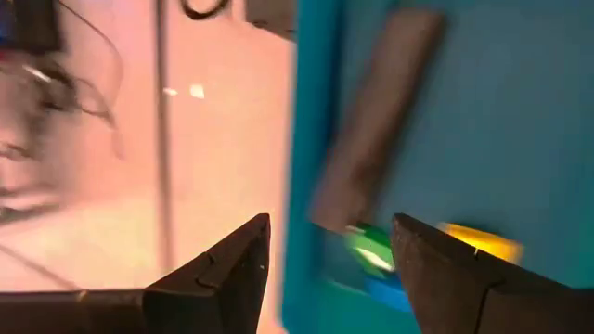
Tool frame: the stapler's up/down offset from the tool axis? 12 mm up
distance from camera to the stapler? 175 mm
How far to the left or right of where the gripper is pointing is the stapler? 35 mm to the right
